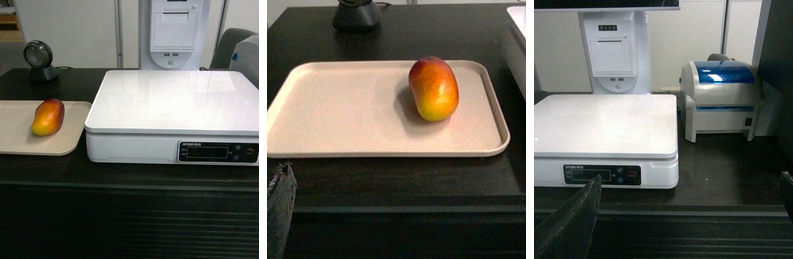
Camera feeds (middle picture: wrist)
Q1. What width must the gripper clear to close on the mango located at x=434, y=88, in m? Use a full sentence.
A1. Width-wise, the mango located at x=434, y=88 comes in at 0.059 metres.

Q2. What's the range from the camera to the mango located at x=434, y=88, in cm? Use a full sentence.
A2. The mango located at x=434, y=88 has a depth from the camera of 45.4 centimetres.

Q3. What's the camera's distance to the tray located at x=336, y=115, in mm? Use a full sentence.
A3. Looking through the camera, the tray located at x=336, y=115 is about 494 millimetres away.

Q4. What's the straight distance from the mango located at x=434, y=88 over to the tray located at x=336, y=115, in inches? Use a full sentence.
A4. As the crow flies, the mango located at x=434, y=88 to the tray located at x=336, y=115 is 5.5 inches.

